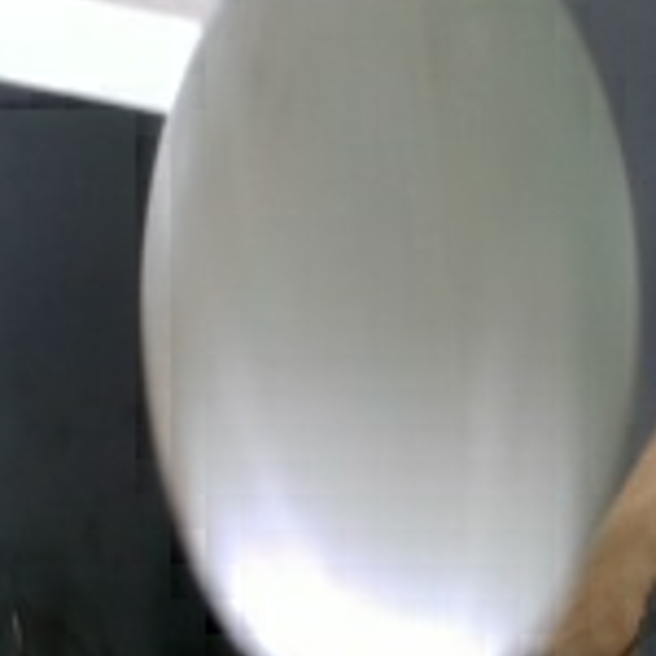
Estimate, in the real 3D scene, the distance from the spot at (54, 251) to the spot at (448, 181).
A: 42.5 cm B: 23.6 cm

B

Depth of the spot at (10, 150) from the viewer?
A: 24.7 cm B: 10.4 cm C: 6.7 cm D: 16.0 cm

A

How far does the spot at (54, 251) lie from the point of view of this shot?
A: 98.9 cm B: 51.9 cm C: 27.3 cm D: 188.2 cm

C

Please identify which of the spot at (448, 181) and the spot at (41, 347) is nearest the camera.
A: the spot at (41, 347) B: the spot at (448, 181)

B

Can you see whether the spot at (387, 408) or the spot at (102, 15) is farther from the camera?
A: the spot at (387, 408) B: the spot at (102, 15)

B

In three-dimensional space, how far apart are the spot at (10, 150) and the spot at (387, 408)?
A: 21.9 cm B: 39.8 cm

A

